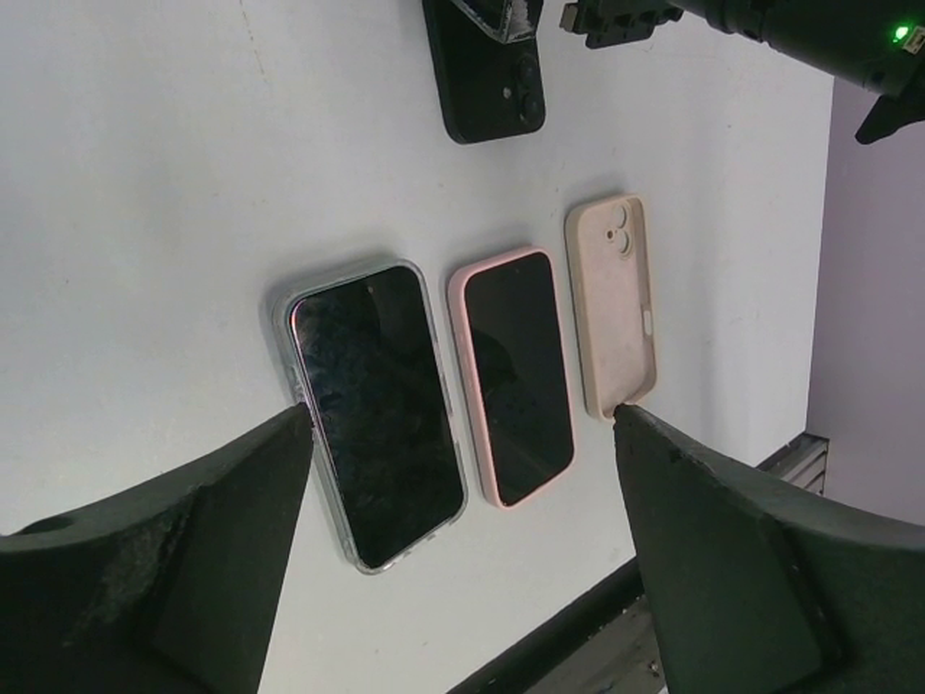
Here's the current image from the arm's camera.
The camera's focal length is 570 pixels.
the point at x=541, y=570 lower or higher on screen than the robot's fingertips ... lower
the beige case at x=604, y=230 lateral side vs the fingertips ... right
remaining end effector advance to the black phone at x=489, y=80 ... 21.4 cm
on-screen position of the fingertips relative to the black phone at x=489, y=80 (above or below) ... below
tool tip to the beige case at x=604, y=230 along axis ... 22.4 cm
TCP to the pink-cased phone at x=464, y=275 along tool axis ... 13.8 cm
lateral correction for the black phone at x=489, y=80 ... right
